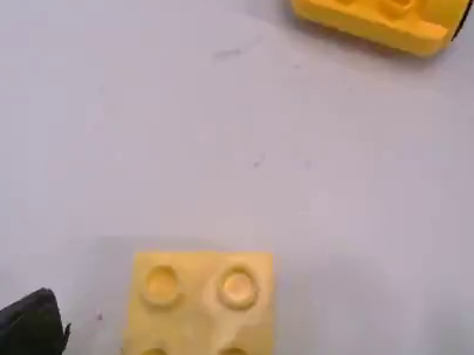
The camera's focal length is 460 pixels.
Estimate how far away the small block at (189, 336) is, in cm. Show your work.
Physical span ≈ 3.1 cm
Opposite edges: (123, 336), (273, 336)
Apparent span = 273 − 123 = 150 px
Distance from the camera = focal length × physical span / apparent span = 460 × 3.1 / 150 = 9.5 cm
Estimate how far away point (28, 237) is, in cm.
12.4
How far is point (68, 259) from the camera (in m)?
0.122
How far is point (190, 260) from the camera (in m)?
0.103
